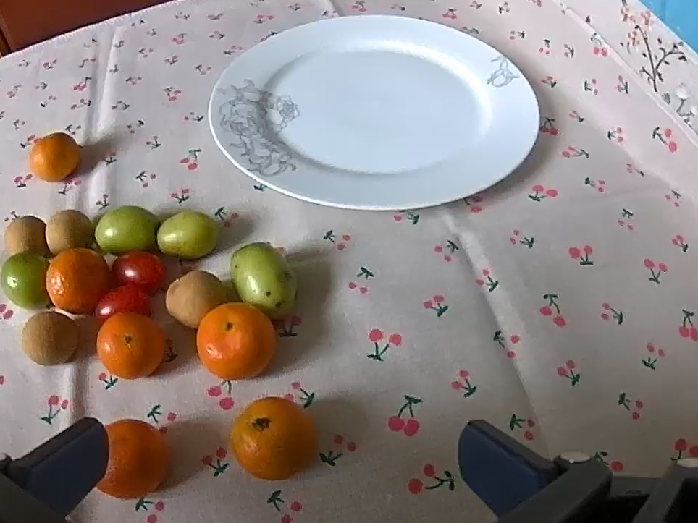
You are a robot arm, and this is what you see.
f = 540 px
**Question:** Hey, how wide's the fruit seen at (x=272, y=436)?
A: 0.6 inches B: 1.2 inches C: 0.1 inches D: 0.3 inches
**Answer:** B: 1.2 inches

**Question:** Let me know the depth of the white plate seen at (x=352, y=113).
A: 7.6 inches B: 12.6 inches
**Answer:** B: 12.6 inches

**Question:** From this photo, how wide is the orange seen at (x=236, y=335)?
A: 1.3 inches B: 0.6 inches
**Answer:** A: 1.3 inches

**Question:** Looking at this photo, what's the depth of the red tomato seen at (x=143, y=270)?
A: 10.1 inches B: 21.5 inches
**Answer:** A: 10.1 inches

